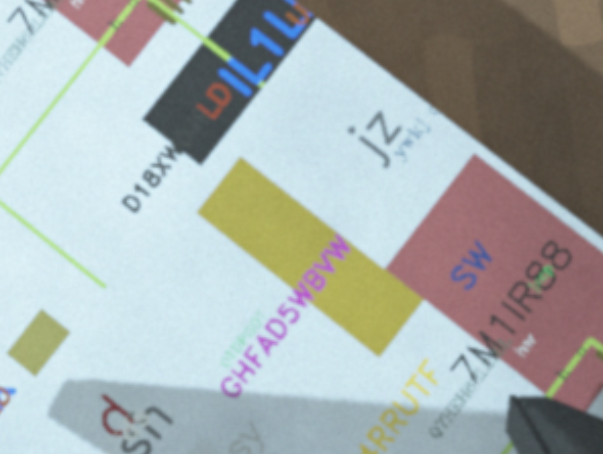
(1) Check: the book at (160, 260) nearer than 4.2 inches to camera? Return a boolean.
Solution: False
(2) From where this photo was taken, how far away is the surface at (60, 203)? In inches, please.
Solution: ~6.2 inches.
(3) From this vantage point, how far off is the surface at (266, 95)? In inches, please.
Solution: ~6.2 inches.
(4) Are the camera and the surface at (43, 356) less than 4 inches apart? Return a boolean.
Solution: False
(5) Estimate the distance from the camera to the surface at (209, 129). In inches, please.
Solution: ~6.2 inches.
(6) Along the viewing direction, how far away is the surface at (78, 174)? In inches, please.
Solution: ~6.2 inches.
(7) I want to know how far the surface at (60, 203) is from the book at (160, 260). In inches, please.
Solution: ~1.0 inches.
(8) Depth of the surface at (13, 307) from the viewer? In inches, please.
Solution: ~6.2 inches.
